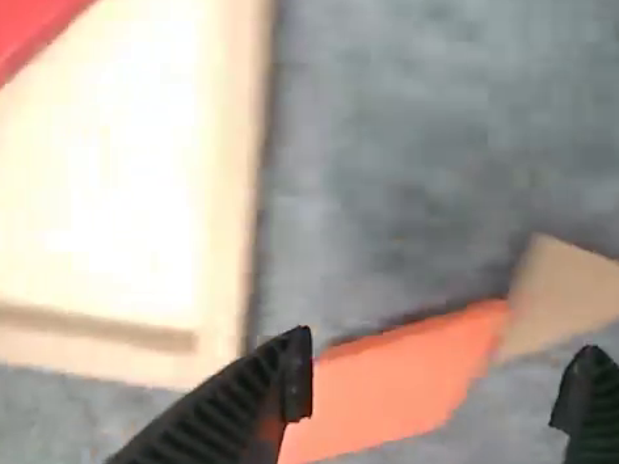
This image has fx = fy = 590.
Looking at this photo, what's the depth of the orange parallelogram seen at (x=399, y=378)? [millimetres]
140 mm
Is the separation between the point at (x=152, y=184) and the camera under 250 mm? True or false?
True
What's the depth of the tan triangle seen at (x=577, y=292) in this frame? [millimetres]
132 mm
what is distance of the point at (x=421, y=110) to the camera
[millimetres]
133 mm
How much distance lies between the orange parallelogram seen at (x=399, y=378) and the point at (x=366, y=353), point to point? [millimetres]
10 mm
